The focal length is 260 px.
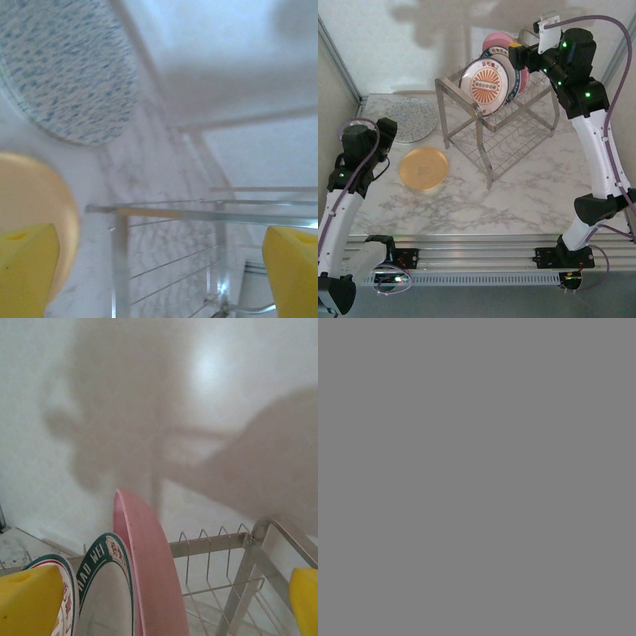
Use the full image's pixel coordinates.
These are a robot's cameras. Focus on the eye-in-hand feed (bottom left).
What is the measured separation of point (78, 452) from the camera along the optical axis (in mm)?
559

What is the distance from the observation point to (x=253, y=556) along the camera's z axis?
0.36 metres

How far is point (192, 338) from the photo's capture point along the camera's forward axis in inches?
13.65

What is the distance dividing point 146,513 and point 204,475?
28.5 cm

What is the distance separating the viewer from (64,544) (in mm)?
765

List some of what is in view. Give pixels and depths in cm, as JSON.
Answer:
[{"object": "dark-rimmed plate", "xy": [105, 590], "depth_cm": 24.3}, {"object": "pink plate", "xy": [151, 570], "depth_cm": 12.9}]

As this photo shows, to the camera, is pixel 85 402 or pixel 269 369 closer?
pixel 269 369

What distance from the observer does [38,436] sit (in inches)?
23.86

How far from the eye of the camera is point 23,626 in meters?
0.07

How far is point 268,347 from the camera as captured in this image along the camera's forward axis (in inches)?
12.19

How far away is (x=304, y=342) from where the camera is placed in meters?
0.29

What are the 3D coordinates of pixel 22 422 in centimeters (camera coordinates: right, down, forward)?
(-31.0, -12.3, 61.1)

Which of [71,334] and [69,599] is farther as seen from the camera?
[71,334]

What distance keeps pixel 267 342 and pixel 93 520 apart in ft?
1.71

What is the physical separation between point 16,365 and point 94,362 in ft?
0.69

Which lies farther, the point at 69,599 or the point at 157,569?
the point at 69,599

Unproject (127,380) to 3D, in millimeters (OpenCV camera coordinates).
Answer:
(-50, -155, 424)

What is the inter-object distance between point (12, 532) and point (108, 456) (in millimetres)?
521
